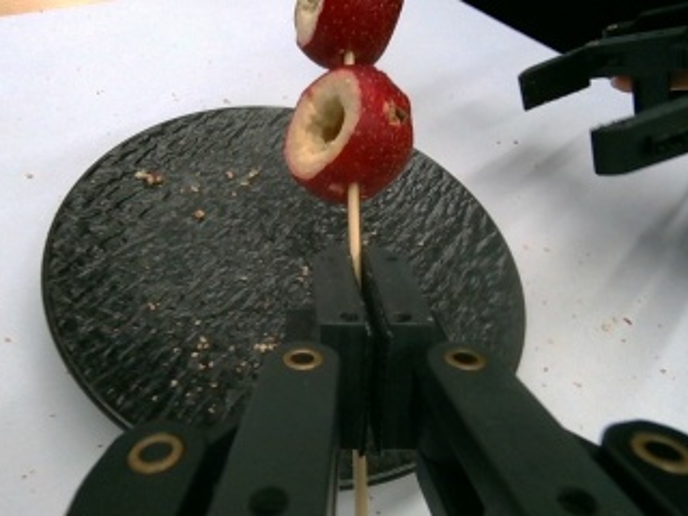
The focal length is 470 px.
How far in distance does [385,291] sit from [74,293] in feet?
0.450

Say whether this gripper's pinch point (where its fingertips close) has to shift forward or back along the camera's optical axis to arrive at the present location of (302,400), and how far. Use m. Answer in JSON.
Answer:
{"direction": "back", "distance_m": 0.052}

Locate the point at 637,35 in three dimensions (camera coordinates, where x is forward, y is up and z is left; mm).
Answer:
(272, 124, -162)

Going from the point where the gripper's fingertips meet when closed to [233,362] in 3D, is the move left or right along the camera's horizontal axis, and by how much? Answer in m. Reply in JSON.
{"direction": "left", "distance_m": 0.043}

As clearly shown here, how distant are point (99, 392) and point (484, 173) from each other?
0.868 ft

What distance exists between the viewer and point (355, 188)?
10.4cm

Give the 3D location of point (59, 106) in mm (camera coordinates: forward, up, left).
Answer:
(267, 92, 172)

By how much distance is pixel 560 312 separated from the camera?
250 millimetres

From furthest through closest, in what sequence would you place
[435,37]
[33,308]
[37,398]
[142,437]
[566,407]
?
1. [435,37]
2. [566,407]
3. [33,308]
4. [37,398]
5. [142,437]

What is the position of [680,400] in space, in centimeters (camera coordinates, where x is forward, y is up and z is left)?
(23.1, -6.7, -15.7)

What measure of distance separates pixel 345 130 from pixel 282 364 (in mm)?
53

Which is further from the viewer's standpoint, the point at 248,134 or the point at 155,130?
the point at 248,134

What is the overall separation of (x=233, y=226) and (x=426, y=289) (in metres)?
0.097

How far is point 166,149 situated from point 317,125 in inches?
6.06

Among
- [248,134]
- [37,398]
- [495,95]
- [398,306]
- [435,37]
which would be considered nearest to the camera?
[398,306]

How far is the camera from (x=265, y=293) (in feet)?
0.670

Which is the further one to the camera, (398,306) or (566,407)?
(566,407)

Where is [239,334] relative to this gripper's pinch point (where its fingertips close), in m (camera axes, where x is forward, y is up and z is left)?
(0.073, -0.023, 0.043)

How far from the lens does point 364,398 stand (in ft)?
0.270

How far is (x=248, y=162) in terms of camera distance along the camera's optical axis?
0.252 m

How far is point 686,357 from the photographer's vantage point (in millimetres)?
250

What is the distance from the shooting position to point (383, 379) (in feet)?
0.259

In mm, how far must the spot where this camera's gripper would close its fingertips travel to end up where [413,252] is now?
129

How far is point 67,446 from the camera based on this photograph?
154 mm

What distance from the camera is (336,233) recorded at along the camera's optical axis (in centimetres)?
23.9

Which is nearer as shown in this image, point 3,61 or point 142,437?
point 142,437

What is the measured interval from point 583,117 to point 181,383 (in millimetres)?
387
